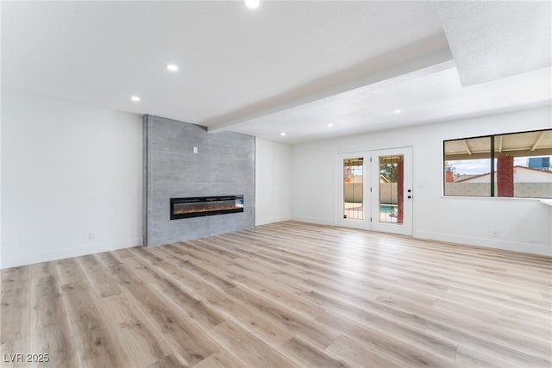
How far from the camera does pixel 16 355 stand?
5.19 feet

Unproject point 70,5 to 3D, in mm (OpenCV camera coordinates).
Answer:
(-1581, -1372, 1729)

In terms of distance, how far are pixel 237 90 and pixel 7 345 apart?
11.1ft

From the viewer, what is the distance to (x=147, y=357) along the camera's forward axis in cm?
157

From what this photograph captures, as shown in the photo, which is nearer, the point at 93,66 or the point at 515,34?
the point at 515,34

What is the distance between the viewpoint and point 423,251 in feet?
13.3

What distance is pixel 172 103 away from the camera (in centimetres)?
385

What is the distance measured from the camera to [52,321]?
6.50ft

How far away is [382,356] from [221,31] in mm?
2893

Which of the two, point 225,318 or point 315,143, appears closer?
point 225,318

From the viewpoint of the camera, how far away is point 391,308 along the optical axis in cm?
218

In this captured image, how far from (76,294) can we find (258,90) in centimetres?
333

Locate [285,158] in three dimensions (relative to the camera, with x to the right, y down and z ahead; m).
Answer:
(0.31, -0.88, 7.66)

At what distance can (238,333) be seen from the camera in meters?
1.82

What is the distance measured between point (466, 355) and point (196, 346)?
1.94m

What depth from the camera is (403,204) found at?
5.38 meters

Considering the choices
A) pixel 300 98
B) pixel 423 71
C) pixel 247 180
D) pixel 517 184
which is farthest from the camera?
pixel 247 180

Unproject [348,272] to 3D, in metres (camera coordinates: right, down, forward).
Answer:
(0.98, 1.21, 3.07)

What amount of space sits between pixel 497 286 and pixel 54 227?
6.26 meters

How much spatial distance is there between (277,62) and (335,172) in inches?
181

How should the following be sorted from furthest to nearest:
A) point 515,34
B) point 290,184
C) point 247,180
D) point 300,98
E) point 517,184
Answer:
point 290,184 > point 247,180 > point 517,184 > point 300,98 > point 515,34

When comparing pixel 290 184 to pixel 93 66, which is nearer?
pixel 93 66

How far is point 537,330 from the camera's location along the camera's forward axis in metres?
1.86
